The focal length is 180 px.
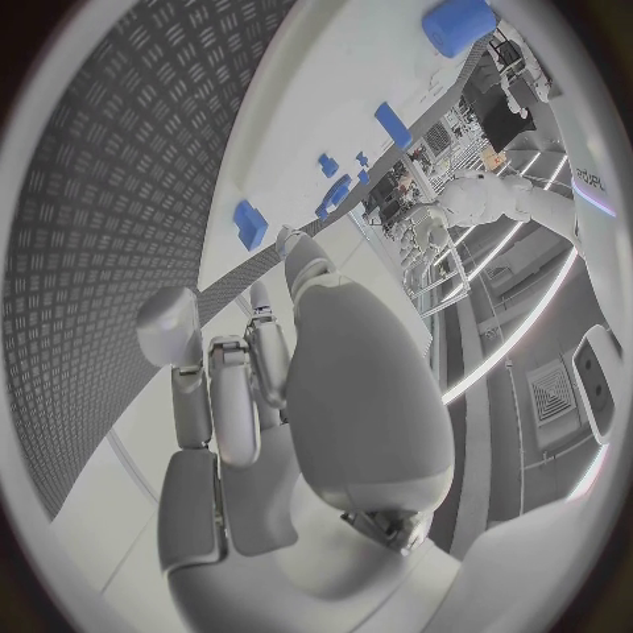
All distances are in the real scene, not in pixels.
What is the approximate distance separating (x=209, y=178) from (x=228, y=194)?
1.9 centimetres

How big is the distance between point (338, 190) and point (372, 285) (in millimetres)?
1104

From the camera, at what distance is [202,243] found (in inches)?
4.83

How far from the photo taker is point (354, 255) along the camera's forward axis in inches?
51.01

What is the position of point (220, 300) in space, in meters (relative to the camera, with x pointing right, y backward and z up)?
(-0.143, -0.265, 0.023)

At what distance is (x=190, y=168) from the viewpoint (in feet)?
0.21

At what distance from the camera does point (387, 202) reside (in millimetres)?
1661

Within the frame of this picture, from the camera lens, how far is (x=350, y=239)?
4.238 ft

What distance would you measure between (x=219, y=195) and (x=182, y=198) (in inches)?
0.96

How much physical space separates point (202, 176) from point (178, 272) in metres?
0.07

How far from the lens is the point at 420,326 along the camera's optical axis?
133.2cm

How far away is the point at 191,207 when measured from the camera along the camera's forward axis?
86 mm

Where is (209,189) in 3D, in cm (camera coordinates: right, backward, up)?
(-6.2, -8.8, 6.3)

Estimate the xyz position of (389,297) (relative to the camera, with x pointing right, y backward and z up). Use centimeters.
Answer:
(61.2, -129.9, 12.5)

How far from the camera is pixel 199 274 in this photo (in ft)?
0.50

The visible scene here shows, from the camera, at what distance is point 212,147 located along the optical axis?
0.07m
